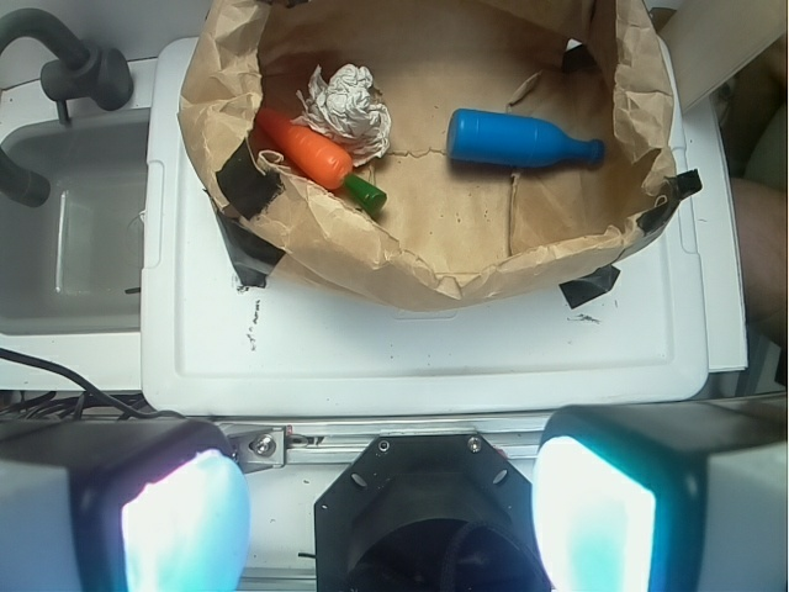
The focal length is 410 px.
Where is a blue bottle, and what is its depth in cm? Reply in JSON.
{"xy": [518, 138], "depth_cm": 26.8}
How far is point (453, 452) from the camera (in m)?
0.26
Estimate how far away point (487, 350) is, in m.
0.28
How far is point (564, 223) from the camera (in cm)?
29.0
